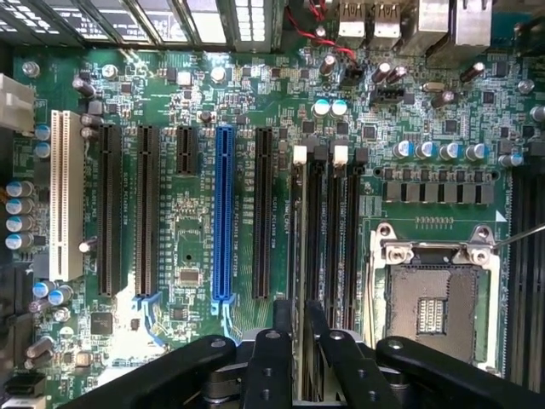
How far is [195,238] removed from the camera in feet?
0.602

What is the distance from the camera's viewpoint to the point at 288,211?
7.23 inches

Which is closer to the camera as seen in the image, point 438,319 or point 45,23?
point 45,23

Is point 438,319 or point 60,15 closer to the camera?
point 60,15

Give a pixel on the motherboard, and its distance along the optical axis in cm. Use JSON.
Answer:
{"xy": [187, 213], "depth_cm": 18.3}

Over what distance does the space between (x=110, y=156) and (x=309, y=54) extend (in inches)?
4.69

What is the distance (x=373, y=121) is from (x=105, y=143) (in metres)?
0.143

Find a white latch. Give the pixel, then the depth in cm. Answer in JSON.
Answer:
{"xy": [299, 154], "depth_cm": 16.6}

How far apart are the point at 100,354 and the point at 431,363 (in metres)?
0.171

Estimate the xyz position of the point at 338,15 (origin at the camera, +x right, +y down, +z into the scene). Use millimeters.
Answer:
(33, -97, 167)

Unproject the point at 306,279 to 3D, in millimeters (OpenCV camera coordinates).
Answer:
(19, 39, 183)

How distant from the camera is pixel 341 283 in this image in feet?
0.601

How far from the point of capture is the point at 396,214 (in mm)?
185

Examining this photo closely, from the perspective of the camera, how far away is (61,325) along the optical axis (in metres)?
0.182

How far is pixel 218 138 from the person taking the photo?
0.174 m

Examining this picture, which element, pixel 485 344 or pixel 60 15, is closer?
pixel 60 15

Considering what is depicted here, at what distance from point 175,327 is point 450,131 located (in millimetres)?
186

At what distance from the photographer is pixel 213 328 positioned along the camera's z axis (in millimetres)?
184

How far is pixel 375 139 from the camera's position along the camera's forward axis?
184mm

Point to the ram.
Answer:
(301, 378)

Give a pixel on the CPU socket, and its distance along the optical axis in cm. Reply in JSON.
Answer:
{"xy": [438, 299], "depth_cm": 18.5}
